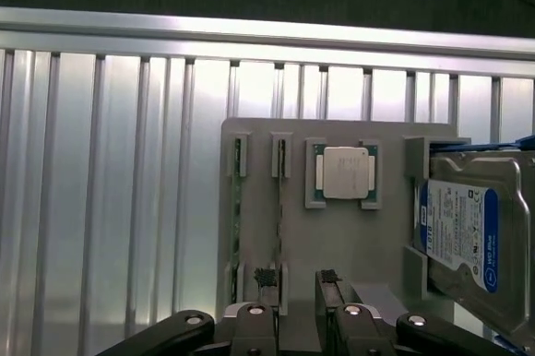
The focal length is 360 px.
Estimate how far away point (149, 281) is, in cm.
31.2
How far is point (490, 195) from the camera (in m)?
0.206
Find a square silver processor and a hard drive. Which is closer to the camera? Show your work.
Square silver processor: pixel (345, 163), depth ≈ 30.1 cm
Hard drive: pixel (481, 200), depth ≈ 21.3 cm
Depths: 21.3 < 30.1
Answer: hard drive
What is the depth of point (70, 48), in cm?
31.8
